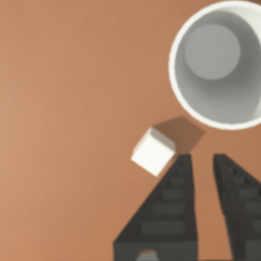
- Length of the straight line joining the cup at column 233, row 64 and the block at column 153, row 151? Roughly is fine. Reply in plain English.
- As the crow flies, the cup at column 233, row 64 to the block at column 153, row 151 is 11 centimeters.
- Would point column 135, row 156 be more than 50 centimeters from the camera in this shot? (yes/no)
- no
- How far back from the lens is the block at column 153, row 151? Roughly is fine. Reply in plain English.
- From the viewpoint of this photo, the block at column 153, row 151 is 33 centimeters away.
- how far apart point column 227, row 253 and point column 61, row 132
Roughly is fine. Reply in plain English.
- Point column 227, row 253 and point column 61, row 132 are 21 centimeters apart.
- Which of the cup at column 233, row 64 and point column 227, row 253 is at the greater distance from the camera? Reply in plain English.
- Of the cup at column 233, row 64 and point column 227, row 253, the more distant from the viewpoint is point column 227, row 253.
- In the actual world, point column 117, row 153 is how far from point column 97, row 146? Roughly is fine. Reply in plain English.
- Going straight from point column 117, row 153 to point column 97, row 146 covers 2 centimeters.
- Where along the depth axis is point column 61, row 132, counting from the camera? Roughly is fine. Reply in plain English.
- The distance between the lens and point column 61, row 132 is 36 centimeters.
